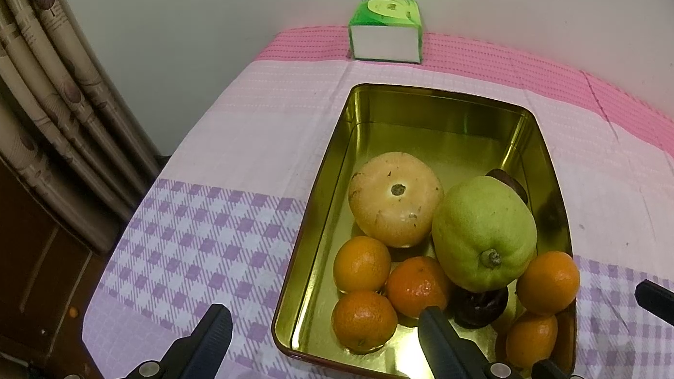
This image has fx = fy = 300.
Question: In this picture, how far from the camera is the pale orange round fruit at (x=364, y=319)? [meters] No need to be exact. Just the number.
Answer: 0.16

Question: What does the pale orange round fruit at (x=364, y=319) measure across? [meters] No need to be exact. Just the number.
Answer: 0.04

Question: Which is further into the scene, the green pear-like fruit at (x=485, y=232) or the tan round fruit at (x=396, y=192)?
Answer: tan round fruit

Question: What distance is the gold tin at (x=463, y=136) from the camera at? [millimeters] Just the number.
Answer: 263

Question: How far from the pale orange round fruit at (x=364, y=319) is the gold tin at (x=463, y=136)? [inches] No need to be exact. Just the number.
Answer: 8

